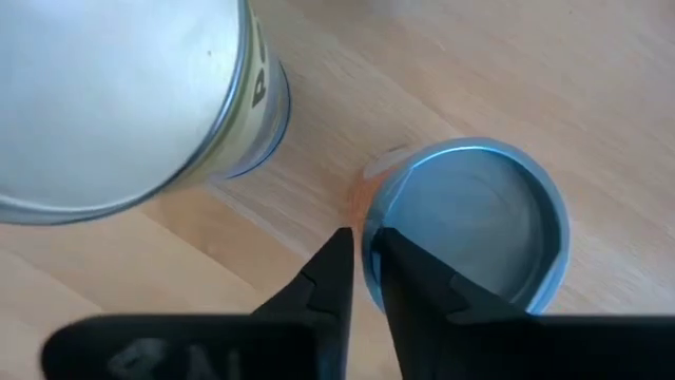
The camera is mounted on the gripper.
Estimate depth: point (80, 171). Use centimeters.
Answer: About 6.2 centimeters
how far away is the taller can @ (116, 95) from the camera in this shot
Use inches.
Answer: About 2.4 inches
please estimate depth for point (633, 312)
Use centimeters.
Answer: About 32.7 centimeters
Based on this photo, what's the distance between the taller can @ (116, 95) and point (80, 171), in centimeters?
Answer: About 1.5 centimeters
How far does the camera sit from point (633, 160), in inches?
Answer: About 12.3 inches
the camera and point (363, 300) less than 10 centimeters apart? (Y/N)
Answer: N
